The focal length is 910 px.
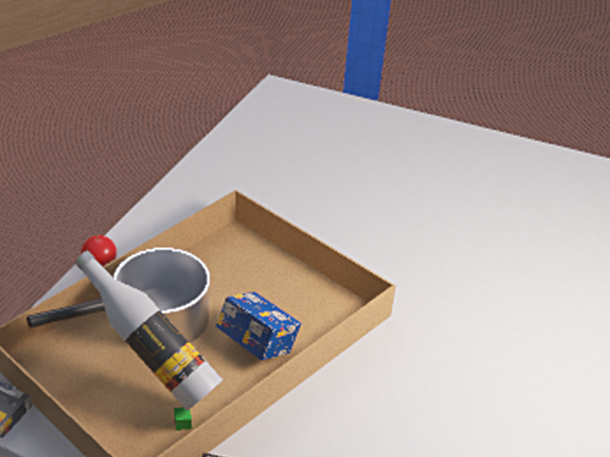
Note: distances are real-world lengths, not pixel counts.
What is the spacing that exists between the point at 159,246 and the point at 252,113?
593mm

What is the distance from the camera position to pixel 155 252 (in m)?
1.647

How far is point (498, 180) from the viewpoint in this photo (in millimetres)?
2036

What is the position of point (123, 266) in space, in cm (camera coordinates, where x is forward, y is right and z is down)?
(161.2, -32.4, 6.7)

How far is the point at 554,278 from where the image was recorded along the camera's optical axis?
1.794 meters

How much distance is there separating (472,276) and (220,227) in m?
0.493

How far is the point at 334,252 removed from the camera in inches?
67.29

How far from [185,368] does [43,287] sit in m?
1.602

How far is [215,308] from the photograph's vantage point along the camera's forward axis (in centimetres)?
167.0

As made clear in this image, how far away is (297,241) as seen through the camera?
5.809 feet

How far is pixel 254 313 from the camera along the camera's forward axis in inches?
60.73

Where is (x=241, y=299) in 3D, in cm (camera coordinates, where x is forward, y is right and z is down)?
(157.8, -10.9, 12.3)

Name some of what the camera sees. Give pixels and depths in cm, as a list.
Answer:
- bottle (152,336): 140.0 cm

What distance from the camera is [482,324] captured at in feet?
5.529

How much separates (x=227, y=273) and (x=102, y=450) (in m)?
0.517
